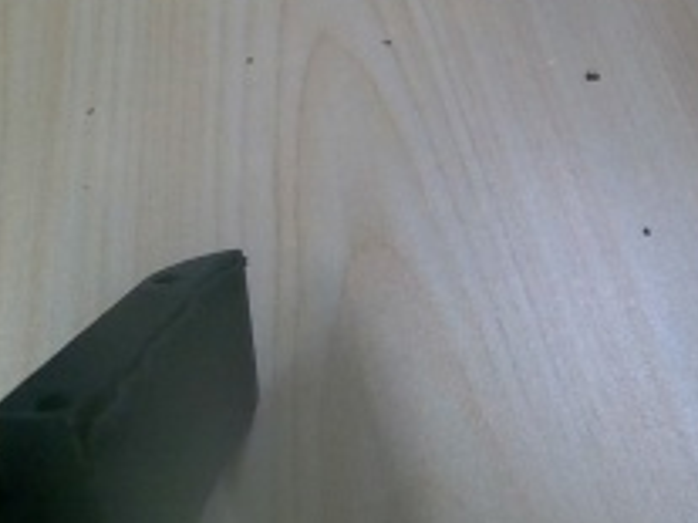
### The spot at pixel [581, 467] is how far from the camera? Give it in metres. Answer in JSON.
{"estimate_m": 0.093}

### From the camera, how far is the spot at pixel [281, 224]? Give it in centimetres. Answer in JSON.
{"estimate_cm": 11.9}

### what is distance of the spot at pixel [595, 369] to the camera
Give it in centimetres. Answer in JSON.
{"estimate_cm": 9.9}

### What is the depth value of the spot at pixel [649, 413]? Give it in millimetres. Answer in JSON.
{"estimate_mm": 95}

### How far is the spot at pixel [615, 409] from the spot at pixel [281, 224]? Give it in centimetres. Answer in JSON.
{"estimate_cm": 5.8}

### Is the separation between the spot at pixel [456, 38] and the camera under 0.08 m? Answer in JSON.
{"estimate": false}

